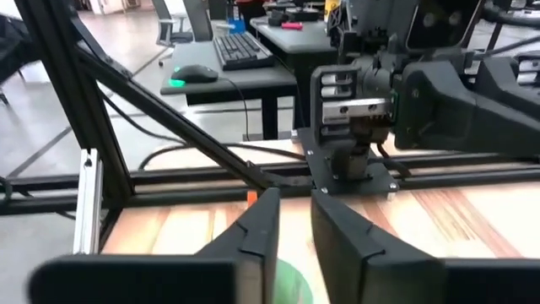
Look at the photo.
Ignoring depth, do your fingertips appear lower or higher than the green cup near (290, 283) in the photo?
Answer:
The fingertips are higher in the photo.
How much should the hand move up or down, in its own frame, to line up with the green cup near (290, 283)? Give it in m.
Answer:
You'd move 0.106m down.
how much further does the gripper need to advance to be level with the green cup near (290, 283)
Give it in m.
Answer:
The green cup near (290, 283): 0.060m.
